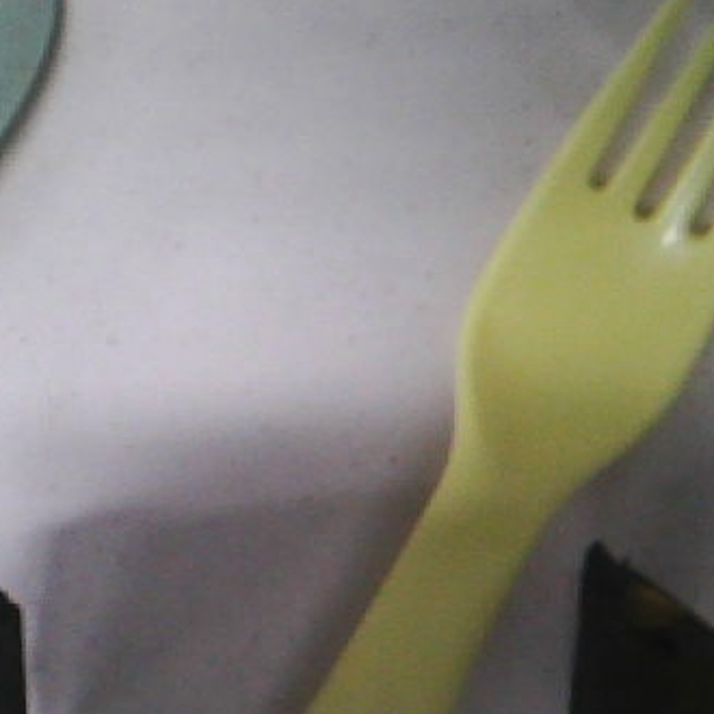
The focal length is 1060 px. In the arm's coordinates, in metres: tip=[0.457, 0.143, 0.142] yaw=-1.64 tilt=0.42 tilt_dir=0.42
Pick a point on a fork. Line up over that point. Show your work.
Fork: pixel (604, 293)
Where the gripper would land: (324, 630)
Error right in the picture ≈ 0.034 m
Error up in the picture ≈ 0.040 m
Picture right, in the arm's axes = (cos(yaw), sin(yaw)) = (cos(-1.64), sin(-1.64)) = (-0.069, -0.998)
Picture up, in the arm's axes = (-sin(yaw), cos(yaw)) = (0.998, -0.069)
Move = error right × picture right + error up × picture up = 0.034 × (-0.069, -0.998) + 0.040 × (0.998, -0.069) = (0.038, -0.037) m
Target = tip + move = (0.457, 0.143) + (0.038, -0.037) = (0.495, 0.106) m
Distance to move = √(0.038² + (-0.037)²) = 0.053 m
Lined up before the move (within 0.02 m)? 0.053 ≥ 0.02, so no
